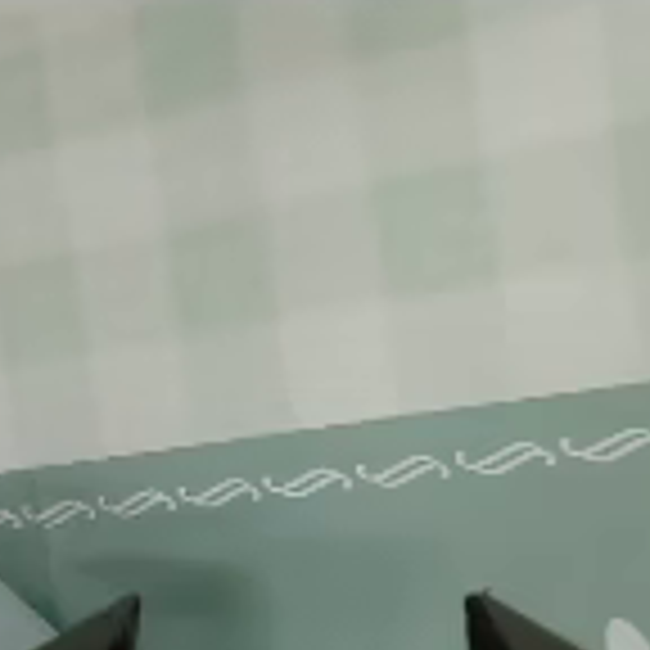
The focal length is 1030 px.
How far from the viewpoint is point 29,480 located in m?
0.41

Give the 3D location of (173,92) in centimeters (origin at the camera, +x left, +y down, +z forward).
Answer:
(5.5, -8.3, 38.1)

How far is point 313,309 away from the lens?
1.202 ft

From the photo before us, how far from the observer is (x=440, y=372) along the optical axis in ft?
1.16

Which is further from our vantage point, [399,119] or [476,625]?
[399,119]

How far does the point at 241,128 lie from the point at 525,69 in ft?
0.33

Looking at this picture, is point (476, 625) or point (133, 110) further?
point (133, 110)

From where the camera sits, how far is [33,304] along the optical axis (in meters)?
0.40

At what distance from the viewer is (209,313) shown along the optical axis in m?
0.38

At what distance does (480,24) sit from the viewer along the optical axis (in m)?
0.35

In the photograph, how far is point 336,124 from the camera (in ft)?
1.19

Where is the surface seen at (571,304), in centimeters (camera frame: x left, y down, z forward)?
(-7.9, -0.6, 33.9)

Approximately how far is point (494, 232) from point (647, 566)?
0.12 metres

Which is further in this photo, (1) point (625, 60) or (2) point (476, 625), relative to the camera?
(1) point (625, 60)

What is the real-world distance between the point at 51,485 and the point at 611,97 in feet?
0.81

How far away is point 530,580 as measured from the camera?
0.34 metres

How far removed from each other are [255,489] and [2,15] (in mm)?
203

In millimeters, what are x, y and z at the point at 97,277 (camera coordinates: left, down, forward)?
(86, -18, 392)

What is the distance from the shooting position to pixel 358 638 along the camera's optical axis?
36.3 centimetres

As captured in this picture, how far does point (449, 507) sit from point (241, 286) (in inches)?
4.25

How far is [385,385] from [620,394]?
0.08 m
